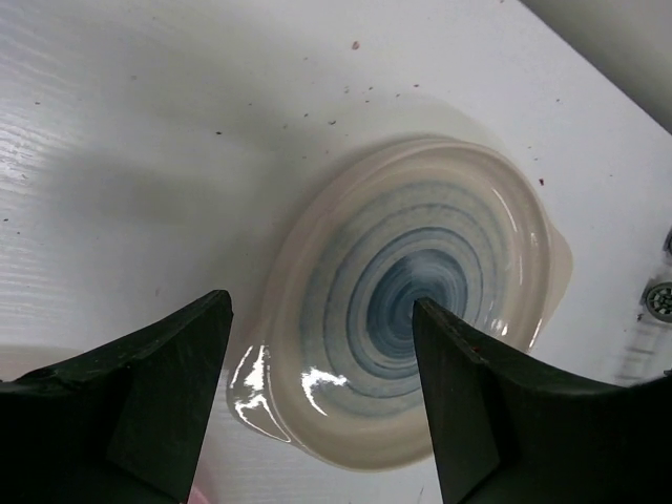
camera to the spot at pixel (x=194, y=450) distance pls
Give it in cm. 11.4 centimeters.
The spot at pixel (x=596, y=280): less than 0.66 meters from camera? Yep.
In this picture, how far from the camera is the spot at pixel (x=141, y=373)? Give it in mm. 83 millimeters.
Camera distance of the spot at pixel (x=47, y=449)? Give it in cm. 5.9 centimeters.
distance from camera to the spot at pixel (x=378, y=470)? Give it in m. 0.239 meters.
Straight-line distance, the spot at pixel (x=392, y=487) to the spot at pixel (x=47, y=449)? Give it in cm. 27.0 centimeters.
